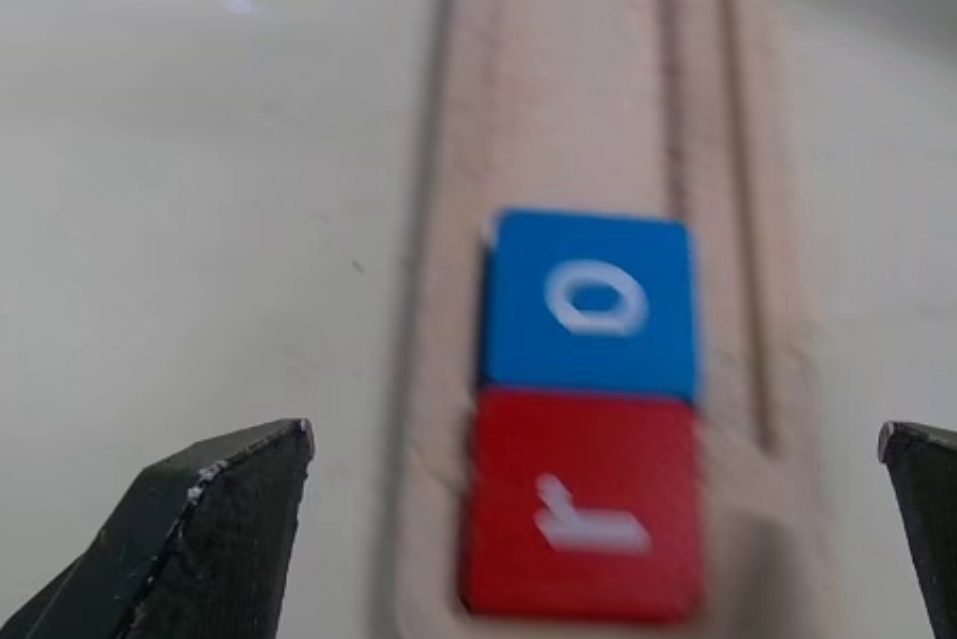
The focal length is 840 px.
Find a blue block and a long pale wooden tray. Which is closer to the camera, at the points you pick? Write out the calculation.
Blue block: pixel (590, 302), depth ≈ 12.3 cm
Long pale wooden tray: pixel (610, 73), depth ≈ 15.0 cm
Depths: 12.3 < 15.0
Answer: blue block
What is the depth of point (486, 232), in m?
0.134
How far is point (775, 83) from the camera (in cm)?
15.1
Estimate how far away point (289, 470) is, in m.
0.095
